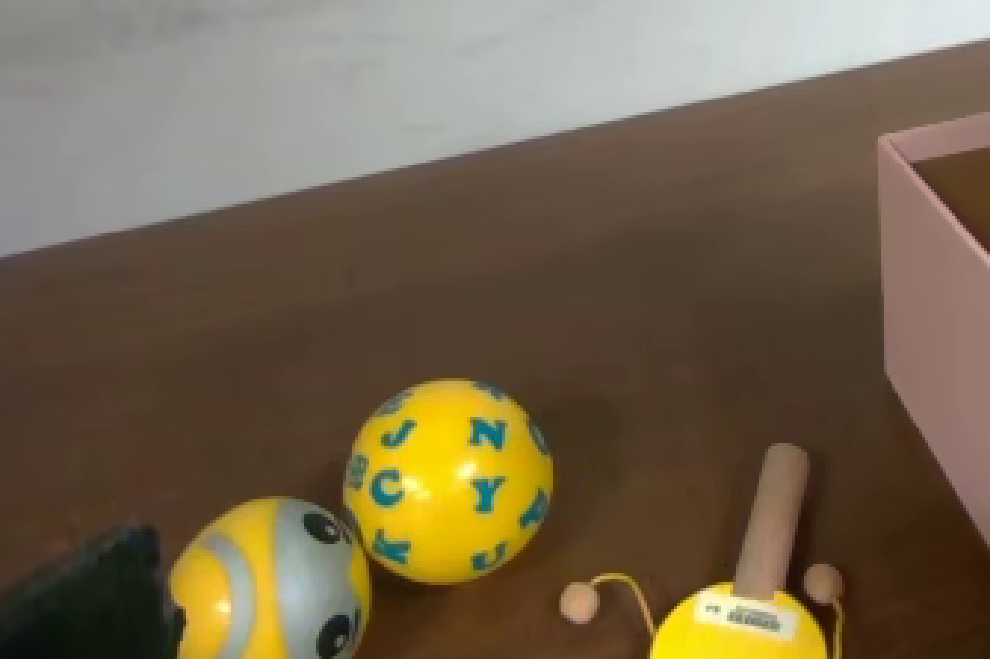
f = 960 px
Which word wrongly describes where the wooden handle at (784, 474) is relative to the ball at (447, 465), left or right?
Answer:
Left
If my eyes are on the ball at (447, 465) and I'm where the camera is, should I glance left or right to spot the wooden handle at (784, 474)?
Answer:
Right
